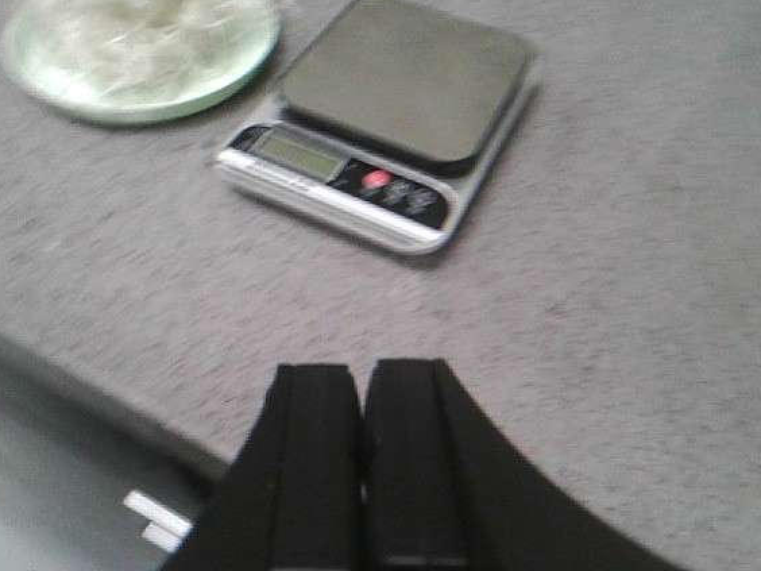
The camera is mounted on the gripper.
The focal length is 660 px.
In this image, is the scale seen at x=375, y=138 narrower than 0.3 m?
Yes
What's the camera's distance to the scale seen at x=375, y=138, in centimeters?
39.3 cm
